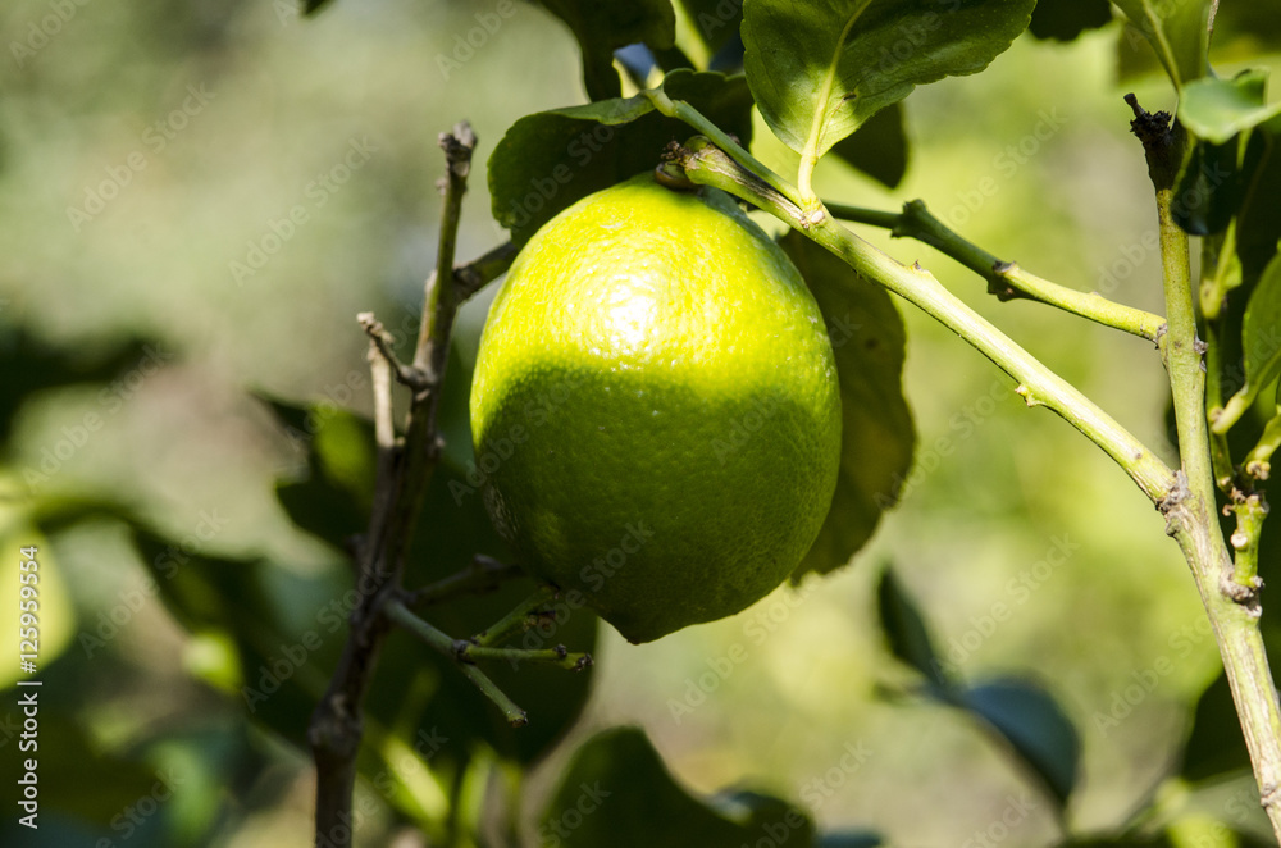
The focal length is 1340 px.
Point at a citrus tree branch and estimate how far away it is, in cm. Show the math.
Location: (937, 309)
Opposite edges: (691, 144), (1171, 474)
Apparent size = √((1171 − 691)² + (474 − 144)²) = 582 px
Real size ≈ 9.0 cm
Distance from the camera = focal length × real size ÷ apparent size = 1340 × 9.0 ÷ 582 = 20.7 cm
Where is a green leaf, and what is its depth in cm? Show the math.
Location: (860, 402)
Opposite edges: (842, 261), (847, 561)
Apparent size = √((847 − 842)² + (561 − 261)²) = 300 px
Real size ≈ 6.6 cm
Distance from the camera = focal length × real size ÷ apparent size = 1340 × 6.6 ÷ 300 = 29.5 cm
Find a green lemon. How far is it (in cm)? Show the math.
Location: (656, 409)
Opposite edges: (637, 178), (675, 628)
Apparent size = √((675 − 637)² + (628 − 178)²) = 452 px
Real size ≈ 7.9 cm
Distance from the camera = focal length × real size ÷ apparent size = 1340 × 7.9 ÷ 452 = 23.4 cm
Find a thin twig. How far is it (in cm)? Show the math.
Location: (1003, 272)
Opposite edges: (826, 205), (1159, 336)
Apparent size = √((1159 − 826)² + (336 − 205)²) = 358 px
Real size ≈ 6.2 cm
Distance from the camera = focal length × real size ÷ apparent size = 1340 × 6.2 ÷ 358 = 23.2 cm
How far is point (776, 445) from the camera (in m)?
0.232
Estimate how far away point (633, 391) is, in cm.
22.9
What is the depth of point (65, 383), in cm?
41.7
